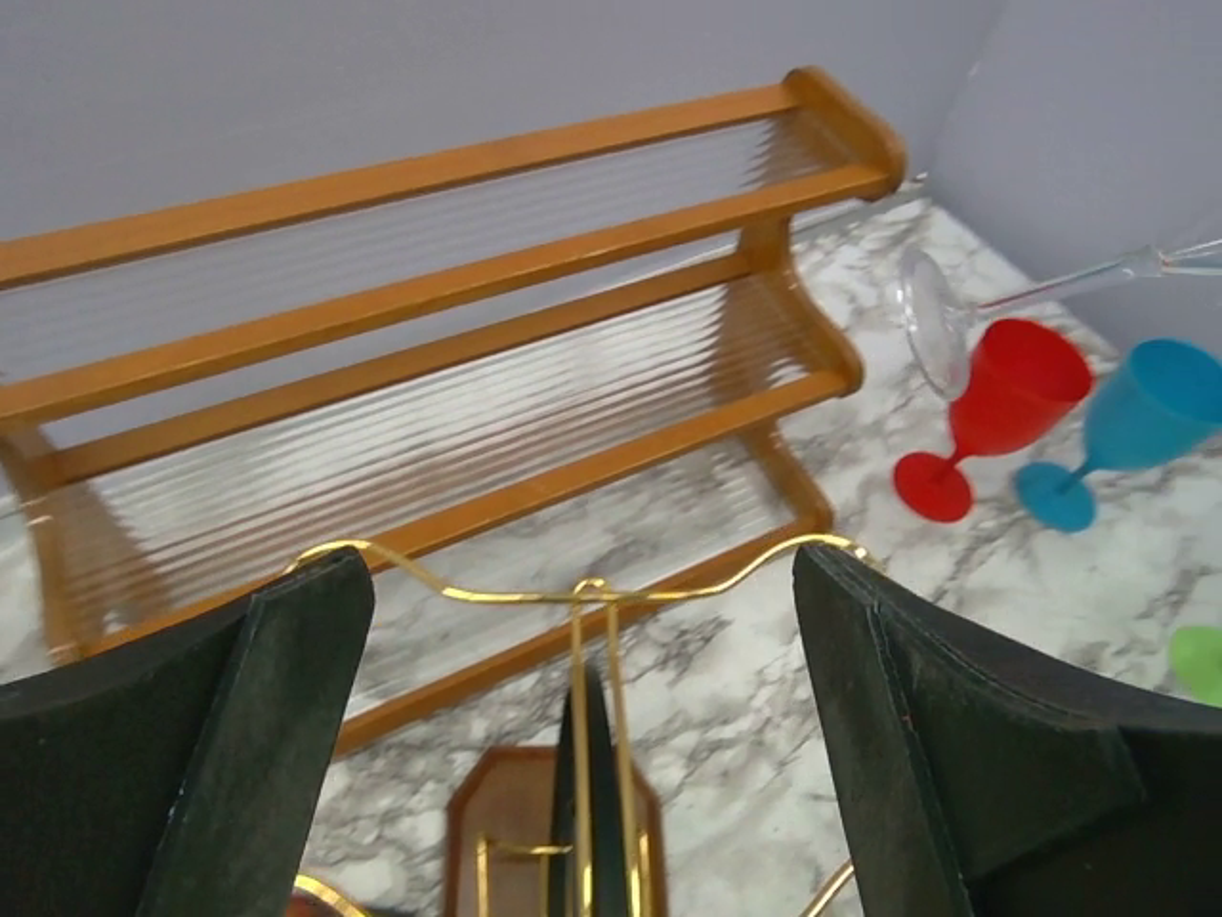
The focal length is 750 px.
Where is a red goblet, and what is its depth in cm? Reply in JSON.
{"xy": [1028, 381], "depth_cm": 55.5}
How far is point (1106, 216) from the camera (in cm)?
79.3
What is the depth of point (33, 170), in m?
0.434
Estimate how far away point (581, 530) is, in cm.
60.8
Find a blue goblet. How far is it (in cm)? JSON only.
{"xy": [1156, 409], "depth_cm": 52.7}
